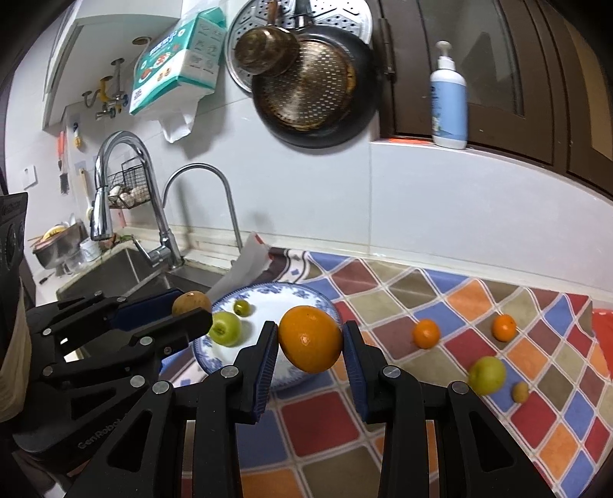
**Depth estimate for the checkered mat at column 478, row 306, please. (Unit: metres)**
about 0.330 m

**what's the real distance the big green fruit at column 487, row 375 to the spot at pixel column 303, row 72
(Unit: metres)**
about 0.473 m

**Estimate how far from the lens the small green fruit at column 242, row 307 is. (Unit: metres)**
about 0.363 m

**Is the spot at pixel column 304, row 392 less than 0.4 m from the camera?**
yes

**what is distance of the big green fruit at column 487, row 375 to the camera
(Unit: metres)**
about 0.189 m

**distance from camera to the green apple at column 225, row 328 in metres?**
about 0.299 m

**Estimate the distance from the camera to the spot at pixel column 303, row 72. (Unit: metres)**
about 0.271 m

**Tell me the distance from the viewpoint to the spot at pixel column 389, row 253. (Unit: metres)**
about 0.419 m

